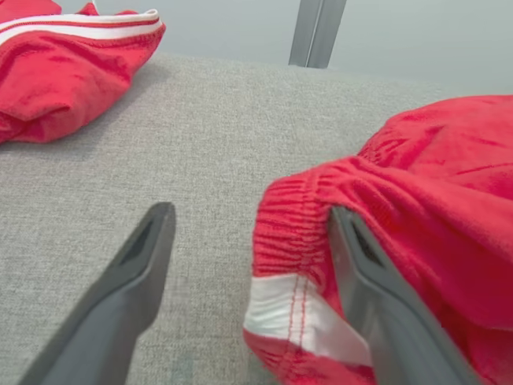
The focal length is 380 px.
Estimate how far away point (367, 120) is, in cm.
29.2
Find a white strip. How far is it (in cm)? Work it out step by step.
Location: (283, 293)
Edge pixels: (302, 348), (320, 295)
Apparent size = sqrt((320 - 302)^2 + (348 - 295)^2) = 56 px
Actual size ≈ 1.7 cm
Depth = focal length * actual size / apparent size = 380 * 1.7 / 56 = 11.5 cm
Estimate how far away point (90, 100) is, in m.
0.221
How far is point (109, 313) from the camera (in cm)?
7.1
